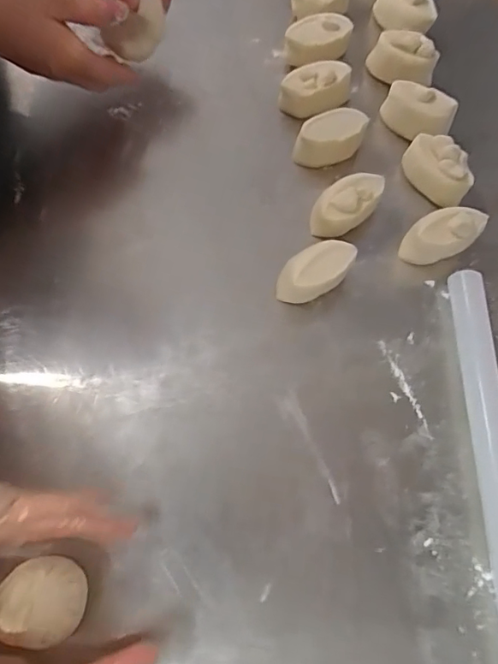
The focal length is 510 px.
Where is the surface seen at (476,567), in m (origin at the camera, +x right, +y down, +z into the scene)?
(0.158, 0.164, 0.353)

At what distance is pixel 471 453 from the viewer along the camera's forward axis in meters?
0.384

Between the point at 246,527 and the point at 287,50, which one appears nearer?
the point at 246,527

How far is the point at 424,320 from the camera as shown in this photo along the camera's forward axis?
41.8cm

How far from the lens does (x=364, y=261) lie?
0.439 metres

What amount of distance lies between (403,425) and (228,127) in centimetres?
33.1

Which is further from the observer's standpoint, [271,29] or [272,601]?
[271,29]

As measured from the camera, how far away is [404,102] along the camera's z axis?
470 millimetres

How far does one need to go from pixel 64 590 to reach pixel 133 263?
0.247 metres

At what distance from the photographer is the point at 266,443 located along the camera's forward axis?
14.99 inches

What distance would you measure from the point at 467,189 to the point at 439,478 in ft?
0.814

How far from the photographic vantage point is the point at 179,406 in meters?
0.387

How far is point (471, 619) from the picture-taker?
1.126 feet

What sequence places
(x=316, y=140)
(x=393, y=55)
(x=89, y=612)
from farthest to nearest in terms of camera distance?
(x=393, y=55) → (x=316, y=140) → (x=89, y=612)

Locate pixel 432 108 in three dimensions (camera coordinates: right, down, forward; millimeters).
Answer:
(166, -202, 458)

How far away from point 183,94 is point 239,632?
484 millimetres

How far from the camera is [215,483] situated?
375 millimetres

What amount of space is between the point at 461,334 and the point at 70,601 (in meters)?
0.343

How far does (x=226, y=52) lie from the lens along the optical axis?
52.8 cm

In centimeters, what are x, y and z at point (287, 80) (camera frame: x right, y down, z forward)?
(3.6, -23.1, 46.6)

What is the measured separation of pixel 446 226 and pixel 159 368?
255 mm

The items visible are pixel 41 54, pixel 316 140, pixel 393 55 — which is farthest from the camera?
pixel 393 55

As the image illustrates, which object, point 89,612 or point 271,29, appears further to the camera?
point 271,29
